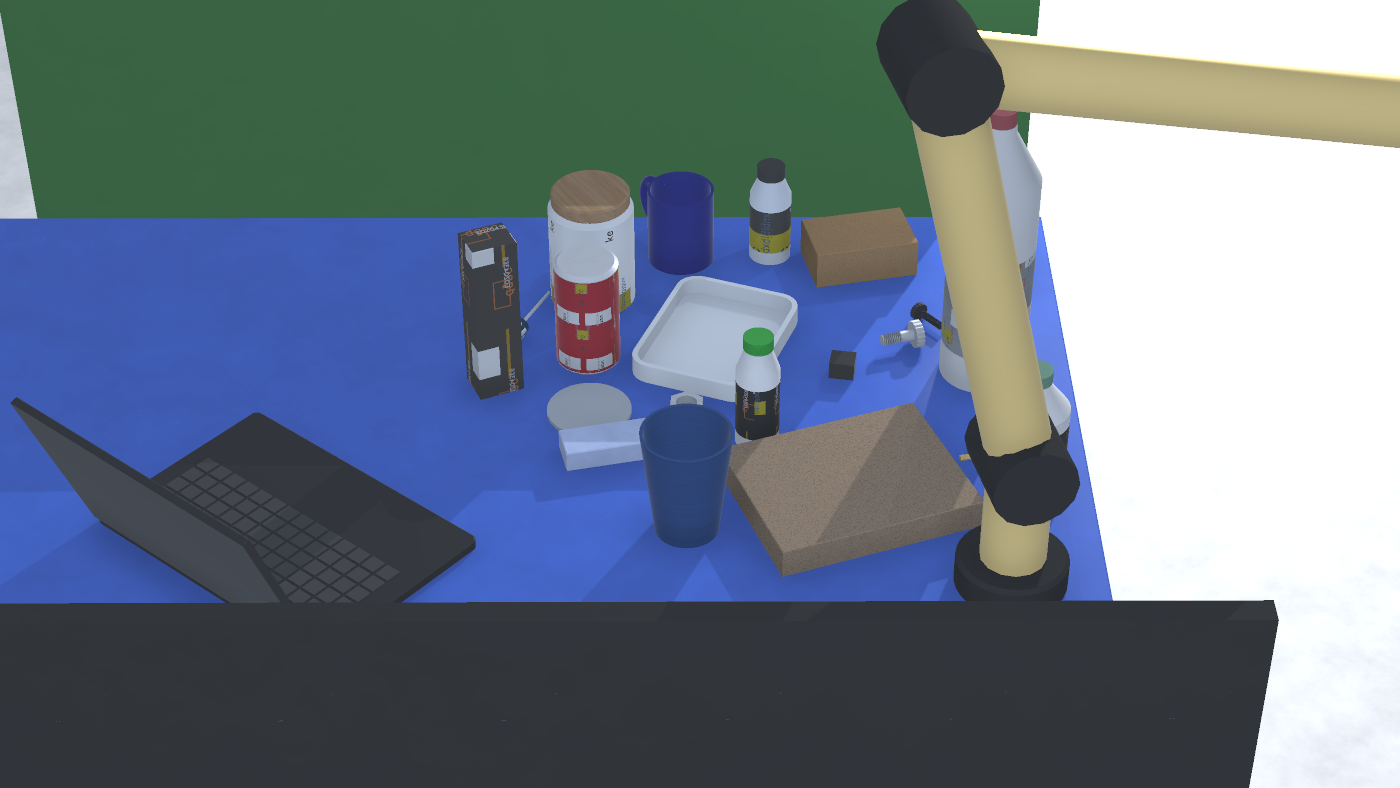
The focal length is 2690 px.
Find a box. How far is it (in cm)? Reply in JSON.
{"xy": [859, 247], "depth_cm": 285.6}
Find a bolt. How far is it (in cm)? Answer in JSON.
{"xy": [906, 335], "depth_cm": 277.2}
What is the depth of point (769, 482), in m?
2.563
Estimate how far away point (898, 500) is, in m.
2.542
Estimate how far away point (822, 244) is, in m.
2.860
